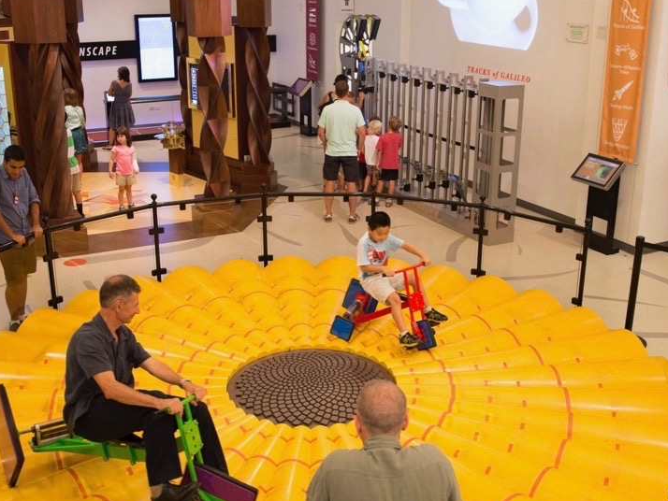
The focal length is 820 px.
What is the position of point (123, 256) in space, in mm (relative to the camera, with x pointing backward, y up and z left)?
(-8609, -62, 2197)

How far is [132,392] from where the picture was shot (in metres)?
4.21

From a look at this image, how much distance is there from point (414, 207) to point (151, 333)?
5024mm

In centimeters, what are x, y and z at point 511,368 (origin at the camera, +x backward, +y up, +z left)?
(-609, -87, -131)

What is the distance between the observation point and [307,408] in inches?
225

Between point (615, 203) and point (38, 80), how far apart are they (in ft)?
22.1

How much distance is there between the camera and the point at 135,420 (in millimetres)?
4366

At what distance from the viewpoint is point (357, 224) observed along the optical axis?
30.7 ft

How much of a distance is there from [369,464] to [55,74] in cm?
801

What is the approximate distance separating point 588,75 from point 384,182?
2857 millimetres

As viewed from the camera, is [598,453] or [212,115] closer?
[598,453]

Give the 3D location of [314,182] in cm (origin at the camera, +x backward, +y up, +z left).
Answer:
(-1283, 106, 30)

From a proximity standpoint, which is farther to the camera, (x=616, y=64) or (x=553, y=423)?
(x=616, y=64)

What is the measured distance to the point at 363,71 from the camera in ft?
41.2

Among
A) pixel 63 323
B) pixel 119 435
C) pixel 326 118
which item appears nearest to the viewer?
pixel 119 435

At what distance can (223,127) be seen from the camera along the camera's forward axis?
11.1 meters

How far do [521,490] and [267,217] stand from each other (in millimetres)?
4326

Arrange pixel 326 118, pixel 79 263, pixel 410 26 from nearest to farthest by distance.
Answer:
pixel 79 263 < pixel 326 118 < pixel 410 26

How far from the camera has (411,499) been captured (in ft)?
8.63

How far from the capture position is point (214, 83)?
11136 mm

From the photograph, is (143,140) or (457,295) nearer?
(457,295)

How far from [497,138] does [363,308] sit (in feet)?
12.4

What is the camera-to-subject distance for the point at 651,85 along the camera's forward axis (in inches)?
356
